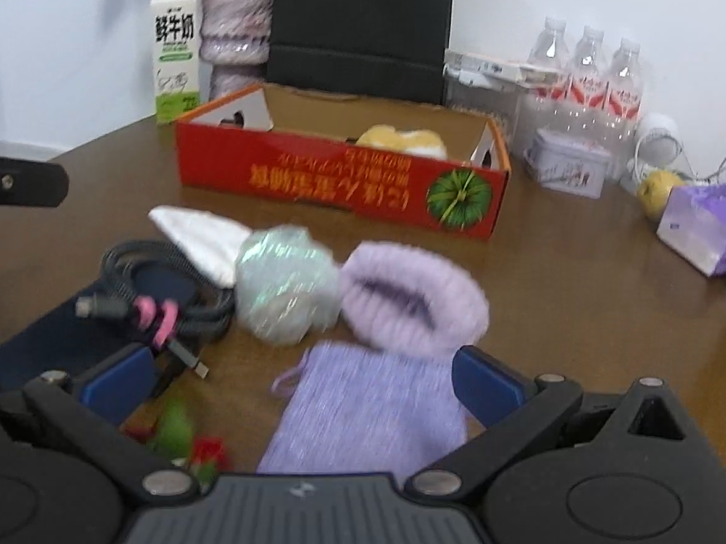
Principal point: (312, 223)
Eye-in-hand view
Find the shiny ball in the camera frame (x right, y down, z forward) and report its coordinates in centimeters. (-0.9, 2.6, 24.9)
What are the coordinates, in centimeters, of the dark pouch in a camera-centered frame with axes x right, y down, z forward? (-14.1, 5.6, 23.0)
